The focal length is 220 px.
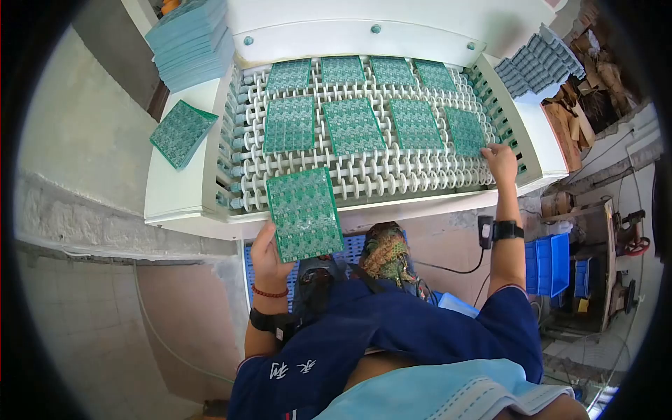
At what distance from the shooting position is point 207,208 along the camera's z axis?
0.305 m

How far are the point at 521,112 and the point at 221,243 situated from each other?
4.578ft

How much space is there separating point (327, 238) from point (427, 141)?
29.9 cm

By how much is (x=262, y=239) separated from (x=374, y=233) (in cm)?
54.7

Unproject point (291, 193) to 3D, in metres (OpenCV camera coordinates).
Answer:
(-0.084, -0.030, 0.343)

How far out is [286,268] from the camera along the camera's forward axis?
0.347 m

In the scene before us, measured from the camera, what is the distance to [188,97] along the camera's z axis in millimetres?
336

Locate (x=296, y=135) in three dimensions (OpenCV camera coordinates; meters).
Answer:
(-0.094, -0.155, 0.412)

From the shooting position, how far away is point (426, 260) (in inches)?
51.95

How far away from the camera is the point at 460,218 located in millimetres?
1368

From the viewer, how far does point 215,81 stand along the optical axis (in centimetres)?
33.8

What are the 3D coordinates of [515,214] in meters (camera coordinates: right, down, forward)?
(0.352, 0.005, 0.338)

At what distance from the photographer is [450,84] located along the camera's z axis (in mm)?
480

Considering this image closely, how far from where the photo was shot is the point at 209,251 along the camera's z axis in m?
0.923

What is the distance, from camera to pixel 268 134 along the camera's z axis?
0.411 m

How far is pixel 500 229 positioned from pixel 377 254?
39.2 centimetres

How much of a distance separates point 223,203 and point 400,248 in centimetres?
53.6

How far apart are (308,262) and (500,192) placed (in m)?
0.612
